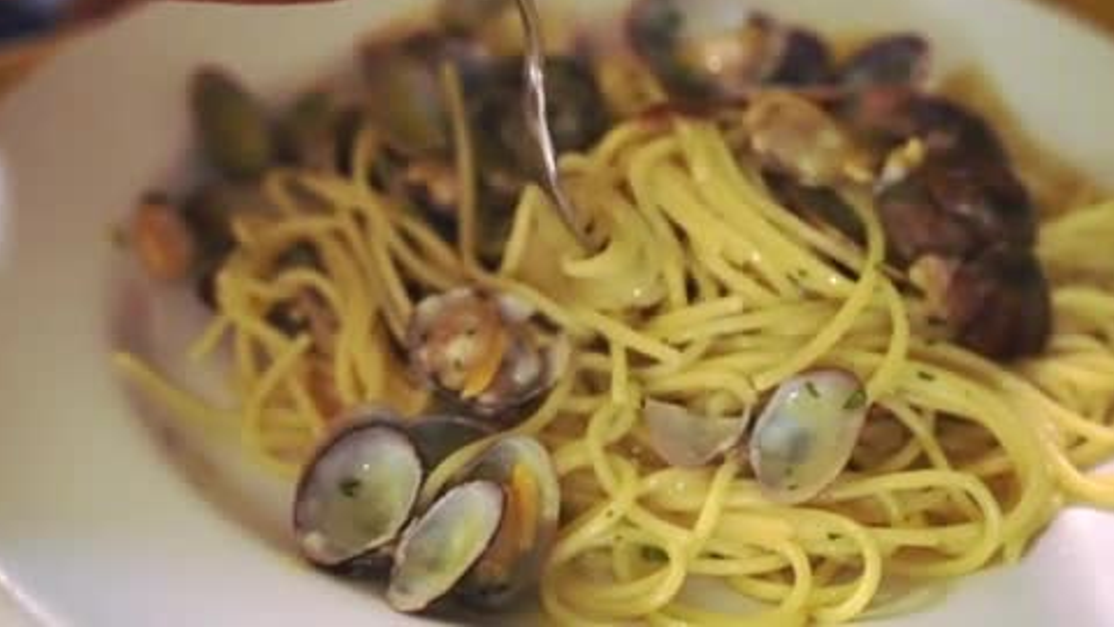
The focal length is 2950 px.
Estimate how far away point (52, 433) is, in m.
0.59
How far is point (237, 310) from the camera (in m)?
0.65
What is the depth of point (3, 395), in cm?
59.3
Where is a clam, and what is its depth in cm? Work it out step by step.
Location: (483, 351)
Opposite edges: (409, 328), (558, 375)
Apparent size = √((558 - 409)² + (375 - 328)²) = 156 px
Actual size ≈ 3.2 cm
Distance from the camera = focal length · actual size / apparent size = 2950 · 3.2 / 156 = 60.5 cm
